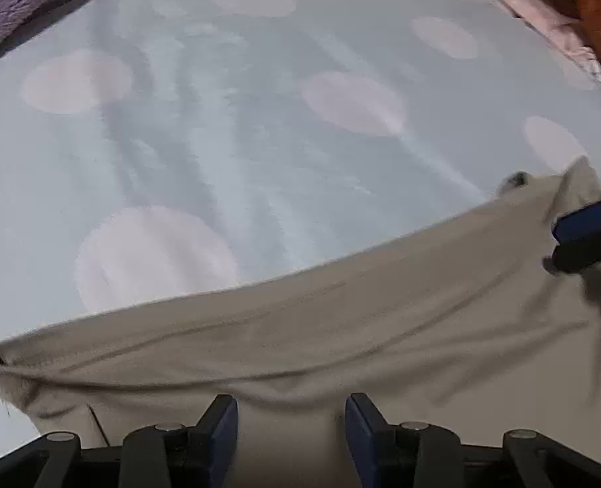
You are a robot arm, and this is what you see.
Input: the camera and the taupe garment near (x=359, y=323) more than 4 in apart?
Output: Yes
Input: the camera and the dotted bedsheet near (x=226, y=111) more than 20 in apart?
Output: No
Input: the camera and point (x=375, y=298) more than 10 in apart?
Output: No
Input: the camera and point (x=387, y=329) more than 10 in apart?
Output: No
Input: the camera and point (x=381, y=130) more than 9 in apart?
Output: Yes
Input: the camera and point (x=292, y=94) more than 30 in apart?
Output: No
